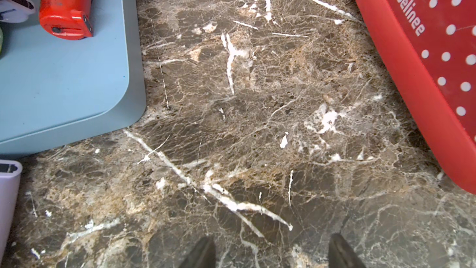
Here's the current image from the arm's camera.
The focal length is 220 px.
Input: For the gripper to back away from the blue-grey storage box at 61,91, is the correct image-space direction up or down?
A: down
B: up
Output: A
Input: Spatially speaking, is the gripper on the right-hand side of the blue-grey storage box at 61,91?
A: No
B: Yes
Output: B
